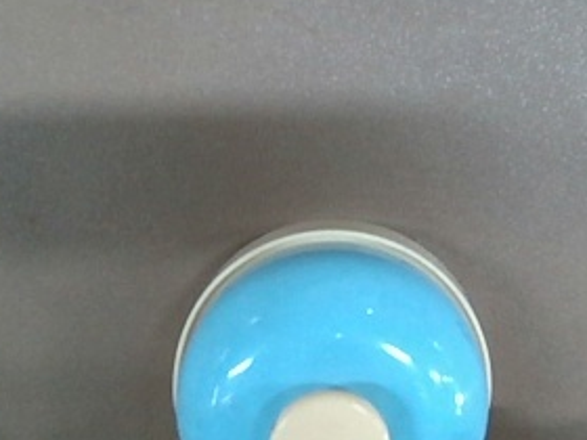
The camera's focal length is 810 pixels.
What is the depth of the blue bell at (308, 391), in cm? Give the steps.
Real size ≈ 5.7 cm
Endpoints: (175, 391), (489, 391)
Size in the image = 489 - 175 = 314 px
Distance from the camera = focal length * real size / size in the image = 810 * 5.7 / 314 = 14.7 cm
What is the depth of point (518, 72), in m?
0.167
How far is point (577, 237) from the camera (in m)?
0.170
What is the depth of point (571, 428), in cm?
17.3
